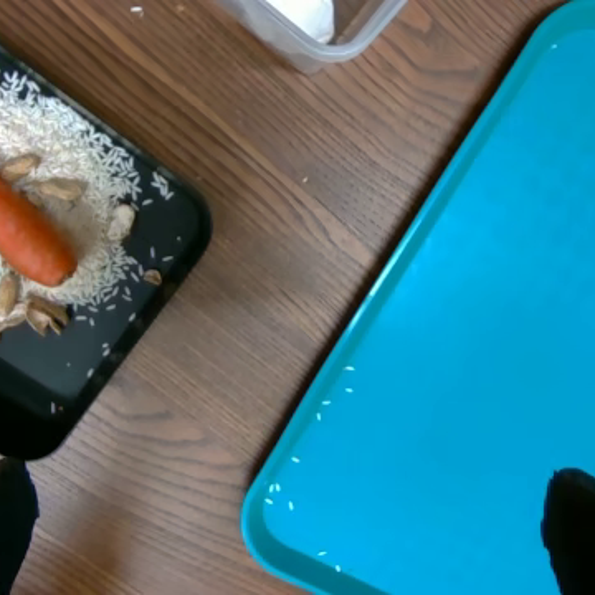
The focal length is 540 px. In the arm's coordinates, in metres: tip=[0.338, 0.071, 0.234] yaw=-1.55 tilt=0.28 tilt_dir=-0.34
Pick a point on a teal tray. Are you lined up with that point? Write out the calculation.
Teal tray: at (526, 362)
Where the gripper would land: (251, 277)
Error right in the picture ≈ 0.180 m
Error up in the picture ≈ -0.058 m
Picture right, in the arm's axes = (cos(yaw), sin(yaw)) = (cos(-1.55), sin(-1.55)) = (0.021, -1.000)
Picture up, in the arm's axes = (-sin(yaw), cos(yaw)) = (1.000, 0.021)
Move = error right × picture right + error up × picture up = 0.180 × (0.021, -1.000) + (-0.058) × (1.000, 0.021) = (-0.054, -0.181) m
Target = tip + move = (0.338, 0.071) + (-0.054, -0.181) = (0.284, -0.110) m
Length of the move = √((-0.054)² + (-0.181)²) = 0.189 m
Lined up (within 0.02 m)? 0.189 ≥ 0.02, so no
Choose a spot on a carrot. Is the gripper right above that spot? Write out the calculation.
Carrot: at (33, 248)
Where the gripper would land: (251, 277)
Error right in the picture ≈ -0.115 m
Error up in the picture ≈ 0.021 m
Picture right, in the arm's axes = (cos(yaw), sin(yaw)) = (cos(-1.55), sin(-1.55)) = (0.021, -1.000)
Picture up, in the arm's axes = (-sin(yaw), cos(yaw)) = (1.000, 0.021)
Move = error right × picture right + error up × picture up = -0.115 × (0.021, -1.000) + 0.021 × (1.000, 0.021) = (0.019, 0.115) m
Target = tip + move = (0.338, 0.071) + (0.019, 0.115) = (0.357, 0.186) m
Length of the move = √(0.019² + 0.115²) = 0.117 m
Lined up (within 0.02 m)? 0.117 ≥ 0.02, so no
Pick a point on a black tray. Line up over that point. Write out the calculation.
Black tray: at (12, 390)
Where the gripper would land: (251, 277)
Error right in the picture ≈ -0.147 m
Error up in the picture ≈ -0.070 m
Picture right, in the arm's axes = (cos(yaw), sin(yaw)) = (cos(-1.55), sin(-1.55)) = (0.021, -1.000)
Picture up, in the arm's axes = (-sin(yaw), cos(yaw)) = (1.000, 0.021)
Move = error right × picture right + error up × picture up = -0.147 × (0.021, -1.000) + (-0.070) × (1.000, 0.021) = (-0.073, 0.146) m
Target = tip + move = (0.338, 0.071) + (-0.073, 0.146) = (0.265, 0.217) m
Length of the move = √((-0.073)² + 0.146²) = 0.163 m
Lined up to begin with (within 0.02 m)? 0.163 ≥ 0.02, so no
